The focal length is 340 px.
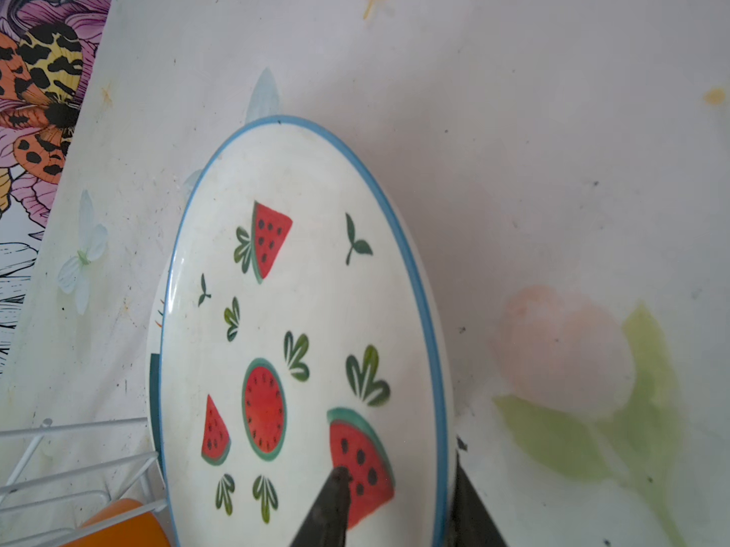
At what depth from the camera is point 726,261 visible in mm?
87

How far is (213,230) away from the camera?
192mm

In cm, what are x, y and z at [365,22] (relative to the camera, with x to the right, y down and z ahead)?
(0.1, -11.4, 17.1)

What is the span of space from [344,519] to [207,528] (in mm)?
138

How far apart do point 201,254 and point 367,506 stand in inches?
6.01

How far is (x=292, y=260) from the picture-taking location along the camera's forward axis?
6.08 inches

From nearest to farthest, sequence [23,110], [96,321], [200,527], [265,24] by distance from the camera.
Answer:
[200,527] < [265,24] < [96,321] < [23,110]

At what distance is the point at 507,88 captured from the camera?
0.422 ft

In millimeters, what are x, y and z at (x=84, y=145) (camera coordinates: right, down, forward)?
(-280, -120, 375)

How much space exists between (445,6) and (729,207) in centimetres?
12.7

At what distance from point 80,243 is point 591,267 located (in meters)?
0.439

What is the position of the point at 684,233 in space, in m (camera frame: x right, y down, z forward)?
(0.096, -0.011, 0.093)

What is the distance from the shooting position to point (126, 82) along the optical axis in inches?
12.87

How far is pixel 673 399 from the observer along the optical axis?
9.1 cm

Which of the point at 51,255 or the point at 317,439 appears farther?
the point at 51,255

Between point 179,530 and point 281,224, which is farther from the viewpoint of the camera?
point 179,530

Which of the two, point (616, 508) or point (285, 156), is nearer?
point (616, 508)

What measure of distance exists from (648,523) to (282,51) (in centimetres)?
25.7

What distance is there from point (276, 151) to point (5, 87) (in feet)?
1.267

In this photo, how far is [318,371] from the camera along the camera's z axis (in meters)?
0.140

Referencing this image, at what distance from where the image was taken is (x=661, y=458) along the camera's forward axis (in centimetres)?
9.1

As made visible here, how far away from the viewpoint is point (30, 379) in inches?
16.62

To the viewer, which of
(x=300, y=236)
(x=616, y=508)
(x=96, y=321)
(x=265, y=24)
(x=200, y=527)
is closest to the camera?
(x=616, y=508)
